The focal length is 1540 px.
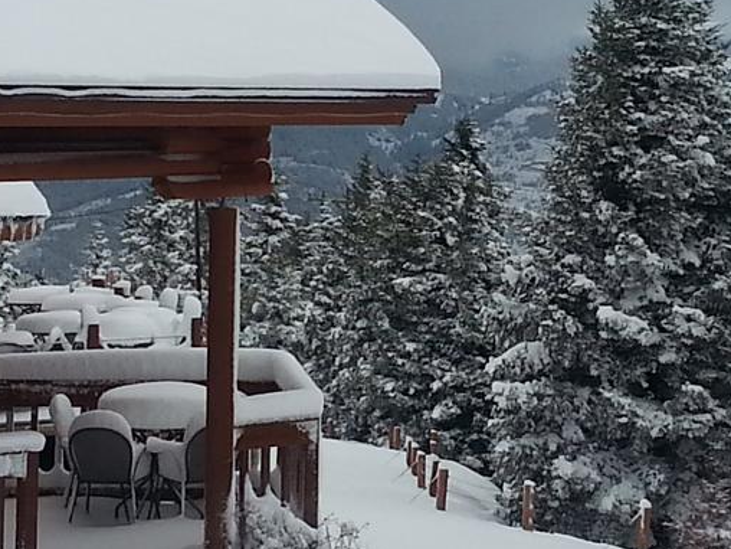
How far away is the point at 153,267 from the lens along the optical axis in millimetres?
56187

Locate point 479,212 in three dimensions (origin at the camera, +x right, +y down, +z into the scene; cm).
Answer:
(304, -164, 4087)

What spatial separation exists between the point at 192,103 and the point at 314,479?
10.8 ft

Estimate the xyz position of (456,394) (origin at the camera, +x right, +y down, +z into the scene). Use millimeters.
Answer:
(2302, 3007, 38823)

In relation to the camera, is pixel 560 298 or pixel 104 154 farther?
pixel 560 298

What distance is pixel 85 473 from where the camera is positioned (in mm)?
10588

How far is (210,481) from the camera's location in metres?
9.63

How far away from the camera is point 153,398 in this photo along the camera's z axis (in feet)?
36.4

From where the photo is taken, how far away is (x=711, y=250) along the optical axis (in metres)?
28.7

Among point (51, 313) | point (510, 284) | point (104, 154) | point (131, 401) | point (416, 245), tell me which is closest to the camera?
point (104, 154)

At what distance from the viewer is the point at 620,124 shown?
2853cm

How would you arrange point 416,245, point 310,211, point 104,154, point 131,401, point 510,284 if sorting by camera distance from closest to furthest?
point 104,154, point 131,401, point 510,284, point 416,245, point 310,211

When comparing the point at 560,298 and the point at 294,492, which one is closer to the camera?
the point at 294,492

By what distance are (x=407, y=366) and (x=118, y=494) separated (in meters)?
29.4

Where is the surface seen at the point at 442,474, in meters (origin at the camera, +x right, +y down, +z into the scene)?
(1.26, 3.26, 25.15)

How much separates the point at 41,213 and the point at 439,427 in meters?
17.0

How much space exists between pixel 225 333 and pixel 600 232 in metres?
19.4

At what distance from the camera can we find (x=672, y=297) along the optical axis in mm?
28569

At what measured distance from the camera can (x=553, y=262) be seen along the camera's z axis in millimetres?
28575

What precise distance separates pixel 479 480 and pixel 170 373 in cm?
2055

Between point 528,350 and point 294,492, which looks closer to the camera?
point 294,492

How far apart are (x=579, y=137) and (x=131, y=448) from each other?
64.4 ft

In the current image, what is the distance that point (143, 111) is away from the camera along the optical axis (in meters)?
8.07
